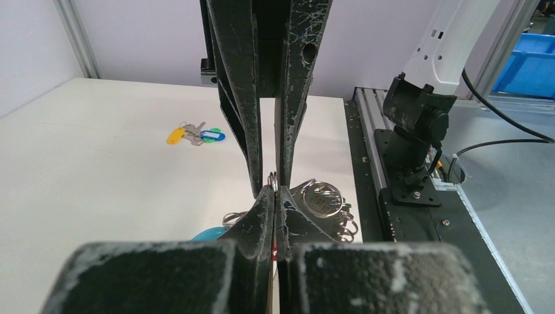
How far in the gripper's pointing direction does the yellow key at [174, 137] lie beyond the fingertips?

0.287 metres

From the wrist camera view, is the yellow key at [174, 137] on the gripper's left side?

yes

